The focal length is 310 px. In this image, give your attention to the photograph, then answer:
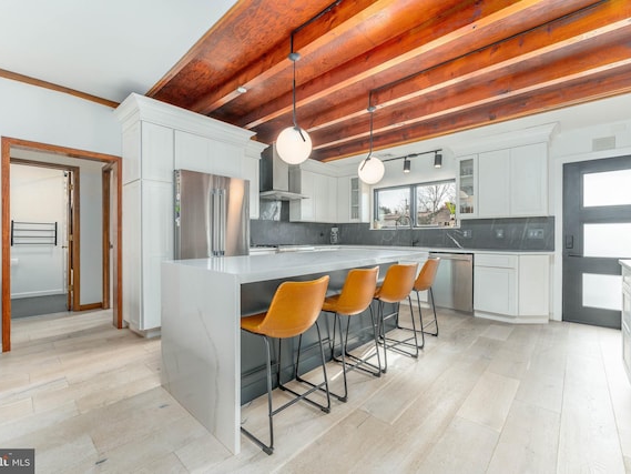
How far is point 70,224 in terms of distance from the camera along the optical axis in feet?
14.7

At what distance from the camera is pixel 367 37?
236 cm

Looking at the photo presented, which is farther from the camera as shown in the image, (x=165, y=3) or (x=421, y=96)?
(x=421, y=96)

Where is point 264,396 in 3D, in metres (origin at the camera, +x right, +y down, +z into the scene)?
(-0.35, 1.09, 2.10)

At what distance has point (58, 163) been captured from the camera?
4358 mm

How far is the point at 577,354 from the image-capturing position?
9.43ft

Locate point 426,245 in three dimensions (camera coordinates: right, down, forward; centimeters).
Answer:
(187, 15, 521)

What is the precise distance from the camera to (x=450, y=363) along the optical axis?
2654 millimetres

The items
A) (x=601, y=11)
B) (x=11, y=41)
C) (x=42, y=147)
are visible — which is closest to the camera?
(x=601, y=11)

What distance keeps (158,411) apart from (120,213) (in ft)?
8.17

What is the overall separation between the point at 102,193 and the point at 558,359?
5961mm

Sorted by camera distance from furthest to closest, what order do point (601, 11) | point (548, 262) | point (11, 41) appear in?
point (548, 262)
point (11, 41)
point (601, 11)

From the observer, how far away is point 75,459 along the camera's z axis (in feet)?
4.88

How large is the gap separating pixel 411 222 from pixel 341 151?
70.1 inches

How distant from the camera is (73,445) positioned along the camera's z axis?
158 cm

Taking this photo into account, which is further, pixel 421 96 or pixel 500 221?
pixel 500 221

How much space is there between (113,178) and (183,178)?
1.43 meters

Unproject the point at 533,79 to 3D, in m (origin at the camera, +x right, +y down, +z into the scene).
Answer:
(1.97, -1.42, 2.79)

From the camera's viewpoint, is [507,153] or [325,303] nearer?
[325,303]

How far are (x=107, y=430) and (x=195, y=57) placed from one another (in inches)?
109

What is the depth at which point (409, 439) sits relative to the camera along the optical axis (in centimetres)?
166

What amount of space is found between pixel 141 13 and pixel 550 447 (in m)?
3.64

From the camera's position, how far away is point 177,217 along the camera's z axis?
11.0 ft
